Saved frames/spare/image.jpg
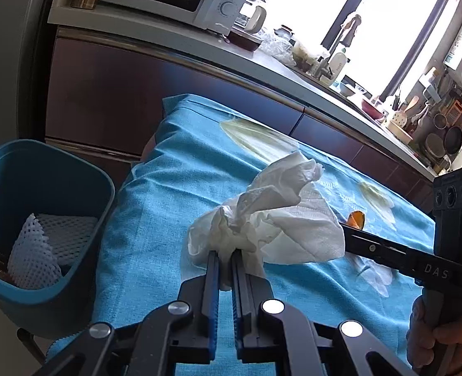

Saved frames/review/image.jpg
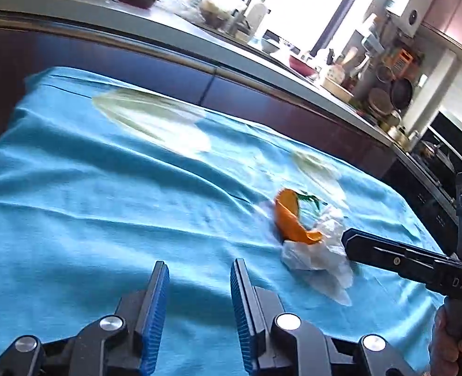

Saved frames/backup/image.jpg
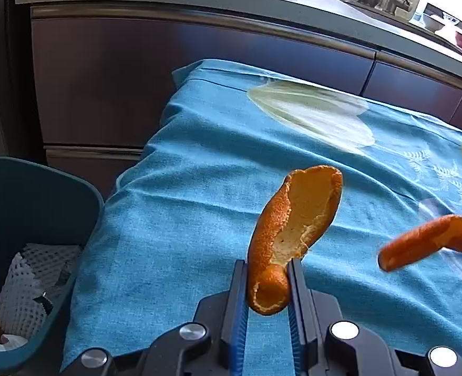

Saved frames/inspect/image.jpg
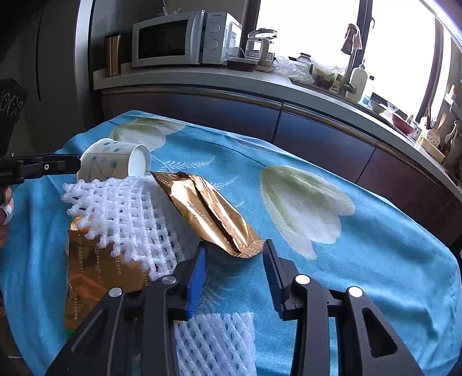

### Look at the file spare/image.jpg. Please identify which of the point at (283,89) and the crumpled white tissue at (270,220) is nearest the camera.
the crumpled white tissue at (270,220)

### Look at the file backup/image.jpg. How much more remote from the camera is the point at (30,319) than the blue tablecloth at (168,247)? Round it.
approximately 0.06m

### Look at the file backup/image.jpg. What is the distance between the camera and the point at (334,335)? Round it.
approximately 0.07m

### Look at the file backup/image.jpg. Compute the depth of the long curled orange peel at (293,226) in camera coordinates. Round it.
approximately 0.13m

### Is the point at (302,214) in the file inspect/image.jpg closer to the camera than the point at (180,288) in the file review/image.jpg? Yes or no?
no

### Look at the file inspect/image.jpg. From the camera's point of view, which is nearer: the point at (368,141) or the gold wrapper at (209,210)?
the gold wrapper at (209,210)

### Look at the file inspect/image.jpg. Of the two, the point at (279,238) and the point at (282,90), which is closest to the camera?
the point at (279,238)

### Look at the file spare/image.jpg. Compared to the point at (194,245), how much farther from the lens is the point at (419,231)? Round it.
approximately 0.42m

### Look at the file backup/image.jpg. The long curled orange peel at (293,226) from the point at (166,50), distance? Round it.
approximately 0.53m

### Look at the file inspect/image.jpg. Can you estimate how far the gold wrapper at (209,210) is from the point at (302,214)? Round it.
approximately 0.12m

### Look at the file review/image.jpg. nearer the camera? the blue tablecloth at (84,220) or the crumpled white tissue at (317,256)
the blue tablecloth

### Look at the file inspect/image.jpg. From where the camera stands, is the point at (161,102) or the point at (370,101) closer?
the point at (161,102)

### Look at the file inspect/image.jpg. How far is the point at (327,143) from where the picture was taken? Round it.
approximately 0.50m

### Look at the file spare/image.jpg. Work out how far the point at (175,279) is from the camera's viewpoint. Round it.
approximately 0.18m

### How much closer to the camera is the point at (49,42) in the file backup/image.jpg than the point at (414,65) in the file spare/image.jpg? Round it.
0.88m

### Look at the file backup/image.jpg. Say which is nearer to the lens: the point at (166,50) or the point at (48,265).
the point at (48,265)

